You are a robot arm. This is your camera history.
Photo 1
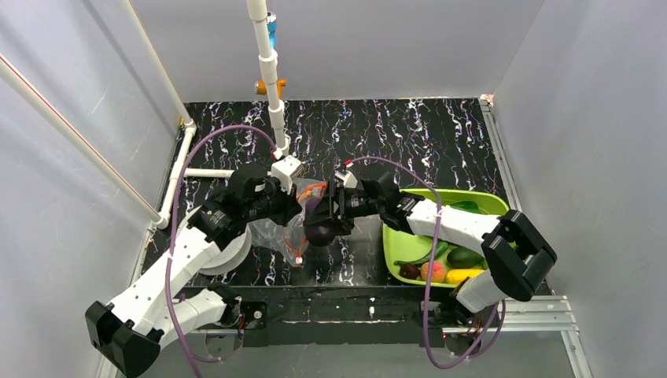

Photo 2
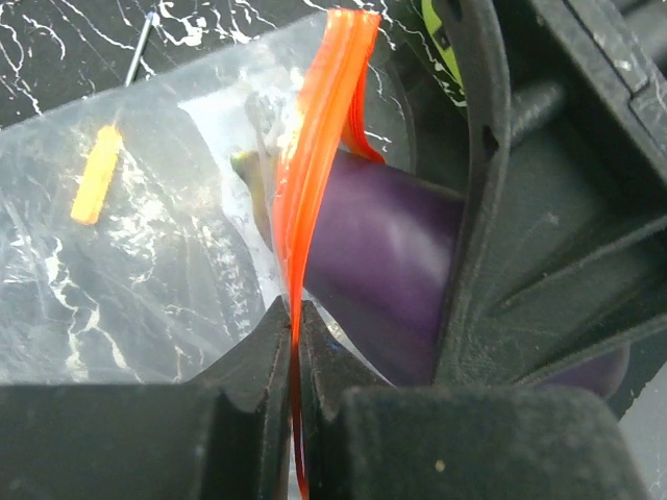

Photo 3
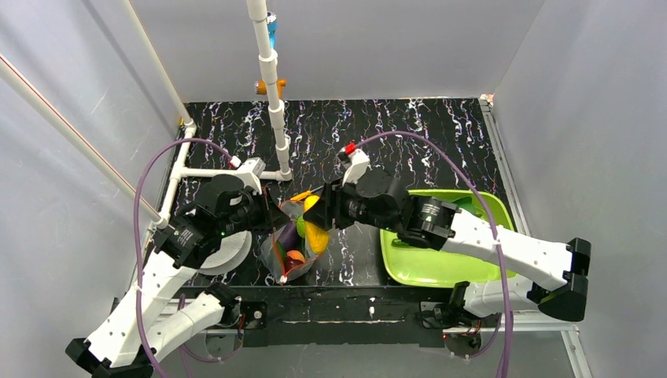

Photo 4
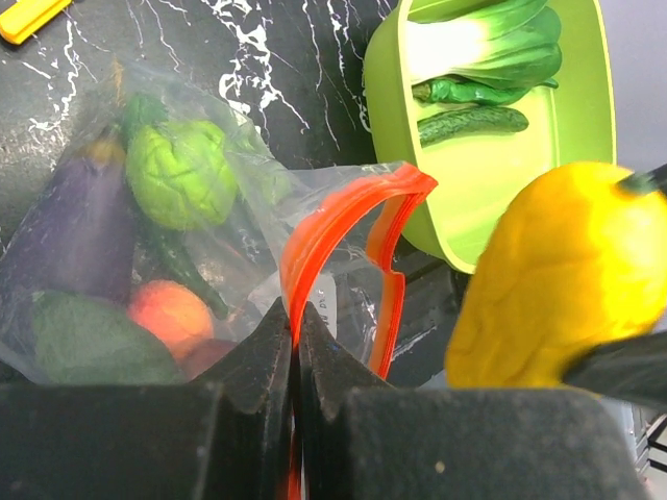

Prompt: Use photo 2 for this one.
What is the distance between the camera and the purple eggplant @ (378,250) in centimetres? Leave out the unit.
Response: 14.1

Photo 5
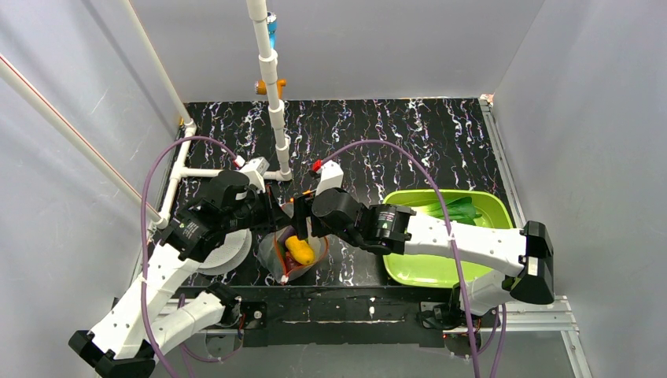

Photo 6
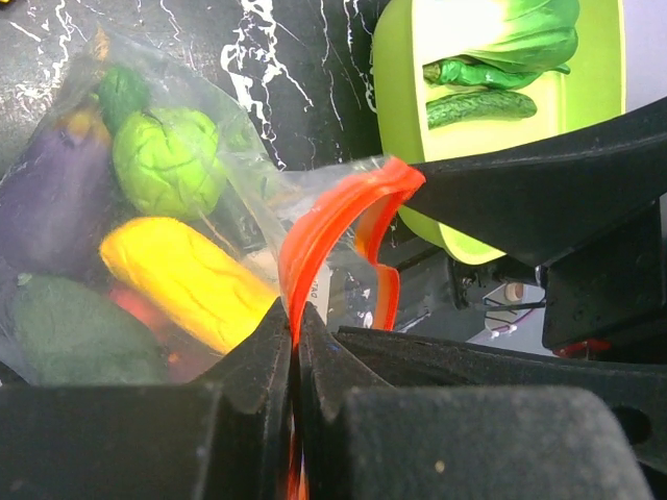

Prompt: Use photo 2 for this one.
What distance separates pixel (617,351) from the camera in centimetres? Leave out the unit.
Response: 13.9

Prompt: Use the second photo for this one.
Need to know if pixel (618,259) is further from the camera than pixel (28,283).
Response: nope

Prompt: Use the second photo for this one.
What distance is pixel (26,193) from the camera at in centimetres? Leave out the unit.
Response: 29.4

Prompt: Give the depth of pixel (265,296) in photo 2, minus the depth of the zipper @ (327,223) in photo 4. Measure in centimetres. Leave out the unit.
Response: 20.3

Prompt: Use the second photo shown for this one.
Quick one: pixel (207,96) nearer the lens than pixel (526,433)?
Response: nope

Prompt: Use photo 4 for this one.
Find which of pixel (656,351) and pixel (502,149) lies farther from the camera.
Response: pixel (502,149)

